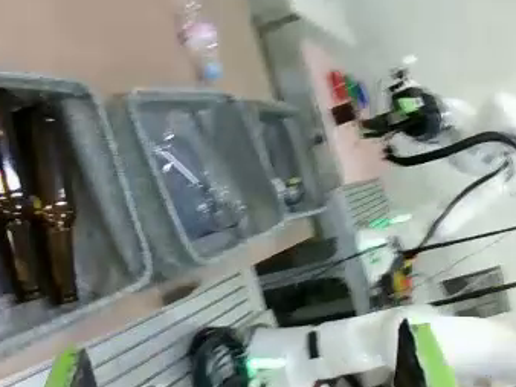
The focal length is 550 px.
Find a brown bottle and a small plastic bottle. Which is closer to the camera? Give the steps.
Brown bottle: at (45, 139), depth ≈ 51.3 cm
Small plastic bottle: at (197, 32), depth ≈ 93.0 cm
Depths: 51.3 < 93.0
Answer: brown bottle
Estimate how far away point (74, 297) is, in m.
0.518
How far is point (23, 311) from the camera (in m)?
0.487
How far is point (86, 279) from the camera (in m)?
0.568
